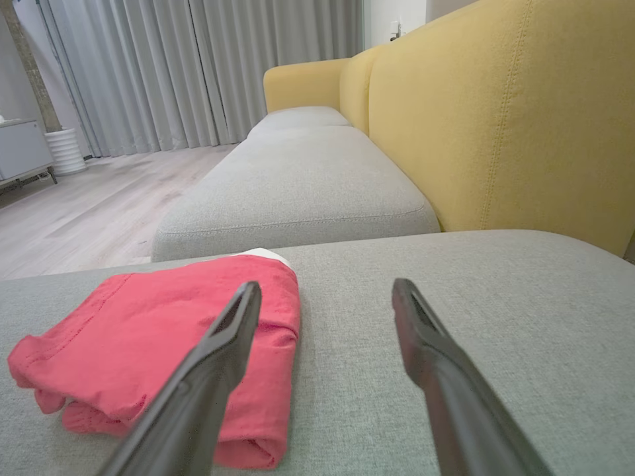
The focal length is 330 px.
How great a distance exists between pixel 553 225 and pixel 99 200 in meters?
2.35

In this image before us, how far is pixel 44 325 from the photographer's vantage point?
289mm

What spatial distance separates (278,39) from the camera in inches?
126.66

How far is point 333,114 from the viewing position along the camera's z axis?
206.7 cm

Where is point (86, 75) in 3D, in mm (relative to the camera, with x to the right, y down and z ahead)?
(-2247, -1585, 3260)

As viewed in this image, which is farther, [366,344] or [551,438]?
[366,344]

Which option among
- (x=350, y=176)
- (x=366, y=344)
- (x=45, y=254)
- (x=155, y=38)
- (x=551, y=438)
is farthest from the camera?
(x=155, y=38)

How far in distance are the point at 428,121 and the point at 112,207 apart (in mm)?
1866

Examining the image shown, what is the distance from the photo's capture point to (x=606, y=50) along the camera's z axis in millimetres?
426

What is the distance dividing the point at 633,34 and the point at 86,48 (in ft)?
13.41

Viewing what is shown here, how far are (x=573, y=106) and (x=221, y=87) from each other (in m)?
3.44

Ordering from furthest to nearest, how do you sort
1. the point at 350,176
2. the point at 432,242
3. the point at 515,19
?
the point at 350,176, the point at 515,19, the point at 432,242

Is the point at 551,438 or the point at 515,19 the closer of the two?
the point at 551,438

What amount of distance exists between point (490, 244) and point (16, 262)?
69.70 inches

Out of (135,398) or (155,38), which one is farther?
(155,38)

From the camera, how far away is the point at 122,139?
3506 millimetres

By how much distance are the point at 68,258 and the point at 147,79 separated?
8.636ft

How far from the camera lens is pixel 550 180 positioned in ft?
1.63

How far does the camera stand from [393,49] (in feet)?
3.59

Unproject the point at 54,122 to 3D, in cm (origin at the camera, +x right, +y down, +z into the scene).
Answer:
(-223.9, -98.4, 282.6)

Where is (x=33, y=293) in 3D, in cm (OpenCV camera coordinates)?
(-32.1, 6.2, 36.1)

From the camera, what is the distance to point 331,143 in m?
1.07

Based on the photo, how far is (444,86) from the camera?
0.63 metres
